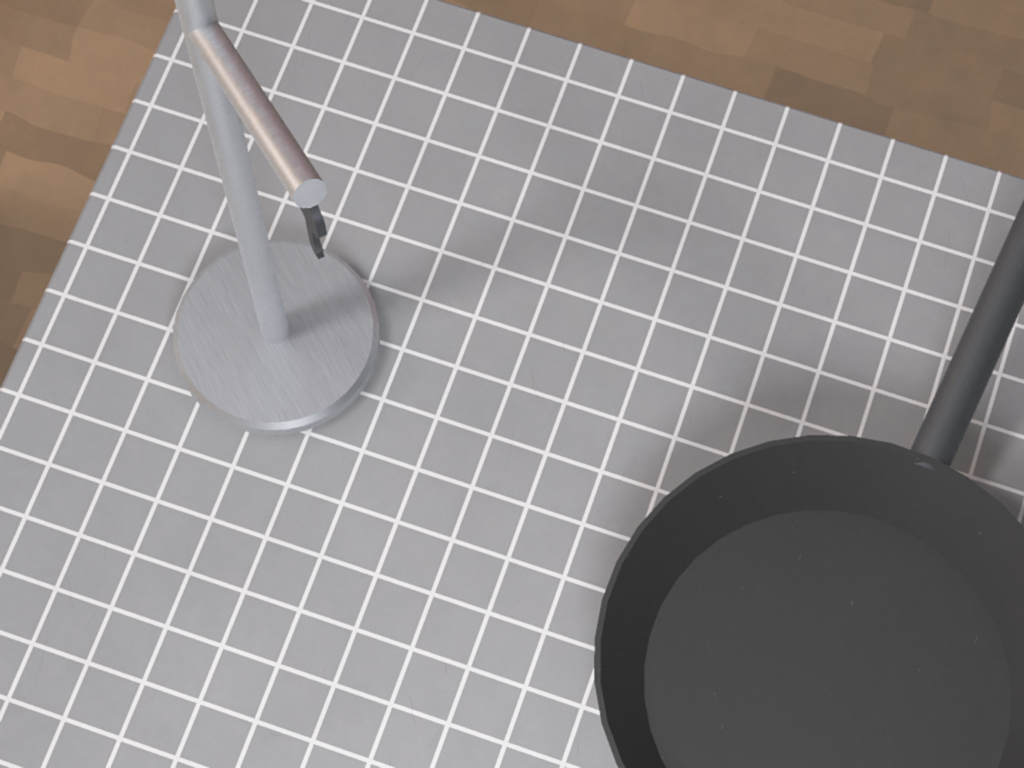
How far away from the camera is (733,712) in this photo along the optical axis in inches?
45.05

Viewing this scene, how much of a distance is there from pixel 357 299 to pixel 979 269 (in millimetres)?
338

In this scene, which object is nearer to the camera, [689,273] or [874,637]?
[874,637]

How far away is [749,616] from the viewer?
116.2 cm

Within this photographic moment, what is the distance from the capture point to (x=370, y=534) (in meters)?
1.182

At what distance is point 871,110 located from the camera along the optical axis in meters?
1.954

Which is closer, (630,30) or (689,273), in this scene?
(689,273)

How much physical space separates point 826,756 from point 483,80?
422 mm

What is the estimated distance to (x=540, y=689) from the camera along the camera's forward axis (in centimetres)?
115.2

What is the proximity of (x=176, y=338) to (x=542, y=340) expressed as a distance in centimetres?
19.5

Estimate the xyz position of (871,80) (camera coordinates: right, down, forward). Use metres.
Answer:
(0.311, -0.262, 1.964)

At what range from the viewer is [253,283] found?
1.133m

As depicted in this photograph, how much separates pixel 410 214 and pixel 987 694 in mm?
400

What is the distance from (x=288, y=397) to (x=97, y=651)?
164 millimetres

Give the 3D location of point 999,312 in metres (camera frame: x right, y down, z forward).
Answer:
(0.250, -0.037, 1.163)

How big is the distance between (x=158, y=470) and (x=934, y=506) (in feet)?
1.324

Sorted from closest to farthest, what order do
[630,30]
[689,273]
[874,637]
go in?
[874,637] → [689,273] → [630,30]

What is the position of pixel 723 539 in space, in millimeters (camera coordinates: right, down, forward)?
(110, 81, 1177)

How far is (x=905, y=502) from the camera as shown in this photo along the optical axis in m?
1.169

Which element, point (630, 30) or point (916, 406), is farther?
point (630, 30)

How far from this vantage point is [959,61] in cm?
197.1

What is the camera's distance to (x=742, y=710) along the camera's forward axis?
1.145 metres

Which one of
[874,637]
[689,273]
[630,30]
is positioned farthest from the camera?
[630,30]
